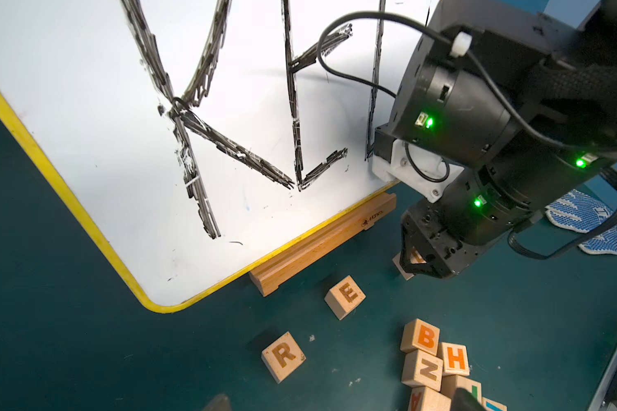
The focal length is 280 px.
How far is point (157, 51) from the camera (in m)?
0.147
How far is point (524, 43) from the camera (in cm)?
13.0
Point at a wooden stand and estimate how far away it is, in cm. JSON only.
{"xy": [271, 273], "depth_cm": 25.1}
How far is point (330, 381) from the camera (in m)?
0.275
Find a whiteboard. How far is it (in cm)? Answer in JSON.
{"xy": [46, 32], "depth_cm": 12.1}
